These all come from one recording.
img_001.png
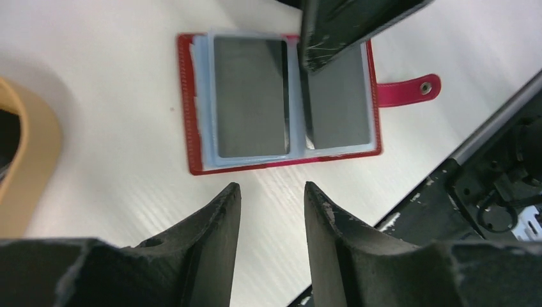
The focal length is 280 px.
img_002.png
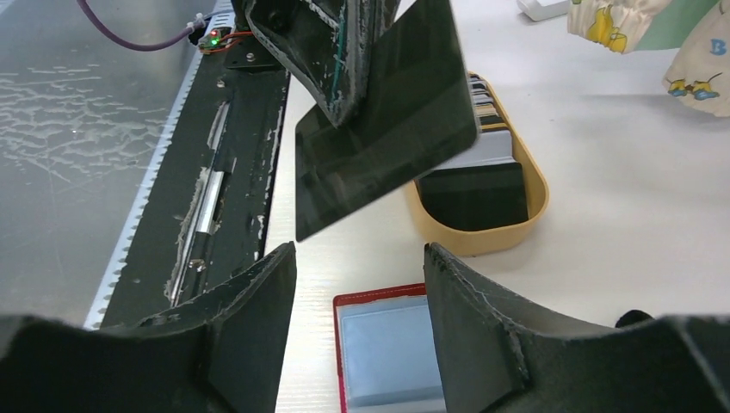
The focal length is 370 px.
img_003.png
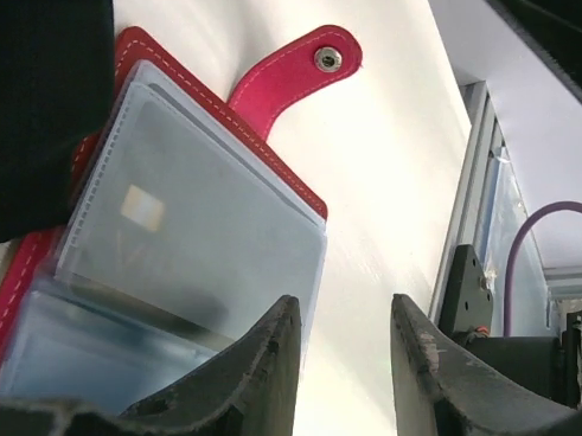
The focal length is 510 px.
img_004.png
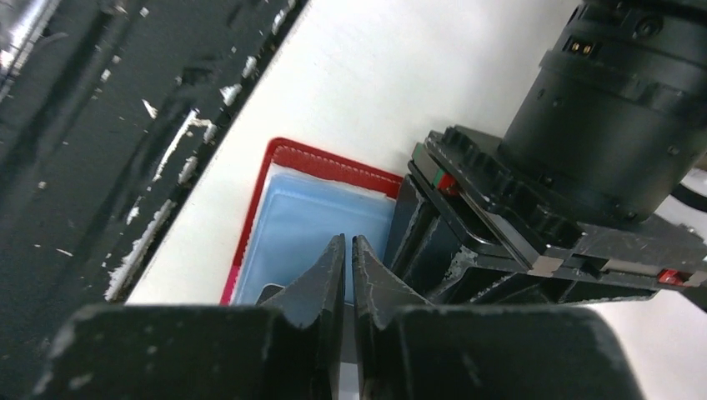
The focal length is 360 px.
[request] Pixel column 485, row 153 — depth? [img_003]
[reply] 0.455 m
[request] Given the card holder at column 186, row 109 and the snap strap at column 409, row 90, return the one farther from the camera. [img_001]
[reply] The snap strap
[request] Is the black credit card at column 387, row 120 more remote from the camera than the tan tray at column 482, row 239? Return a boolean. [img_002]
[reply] False
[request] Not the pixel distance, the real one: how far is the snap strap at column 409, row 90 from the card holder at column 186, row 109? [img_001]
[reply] 0.190 m
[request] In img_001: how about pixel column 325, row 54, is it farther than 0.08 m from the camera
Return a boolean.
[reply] True
